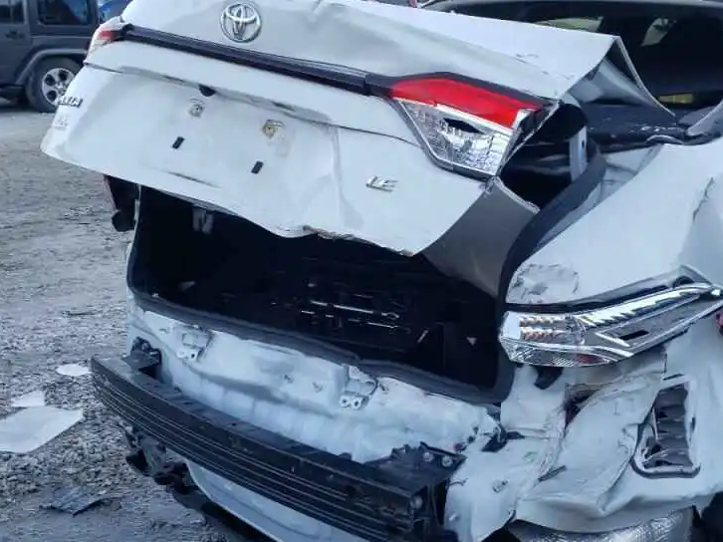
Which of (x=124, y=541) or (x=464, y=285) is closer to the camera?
(x=464, y=285)

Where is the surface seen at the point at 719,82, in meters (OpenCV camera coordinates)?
(1.14, -0.60, 3.38)

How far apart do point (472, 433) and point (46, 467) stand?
2368 mm

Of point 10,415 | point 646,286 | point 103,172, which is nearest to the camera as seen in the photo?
point 646,286

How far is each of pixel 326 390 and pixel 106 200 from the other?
7513 mm

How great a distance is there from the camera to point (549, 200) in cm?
228

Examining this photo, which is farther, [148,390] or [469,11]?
[469,11]

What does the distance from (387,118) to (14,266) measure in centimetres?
550

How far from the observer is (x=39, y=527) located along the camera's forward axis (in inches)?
143

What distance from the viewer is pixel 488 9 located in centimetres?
370

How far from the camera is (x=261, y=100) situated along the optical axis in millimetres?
2404

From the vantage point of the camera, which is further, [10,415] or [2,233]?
[2,233]

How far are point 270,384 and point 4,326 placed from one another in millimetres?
3510

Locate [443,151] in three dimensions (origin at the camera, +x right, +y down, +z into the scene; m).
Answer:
(0.16, -0.23, 2.11)

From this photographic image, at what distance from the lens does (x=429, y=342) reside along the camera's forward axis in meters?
2.81

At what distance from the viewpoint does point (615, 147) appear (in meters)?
2.27

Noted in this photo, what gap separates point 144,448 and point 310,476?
2.98ft

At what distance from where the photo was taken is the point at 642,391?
2148mm

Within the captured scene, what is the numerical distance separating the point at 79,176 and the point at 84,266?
395 centimetres

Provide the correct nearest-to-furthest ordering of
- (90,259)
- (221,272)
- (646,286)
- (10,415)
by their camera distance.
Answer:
(646,286)
(221,272)
(10,415)
(90,259)

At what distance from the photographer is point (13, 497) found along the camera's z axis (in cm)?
384

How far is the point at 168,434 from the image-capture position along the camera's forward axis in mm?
2756

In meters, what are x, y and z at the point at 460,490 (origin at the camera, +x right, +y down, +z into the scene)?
(0.21, 0.45, 2.19)
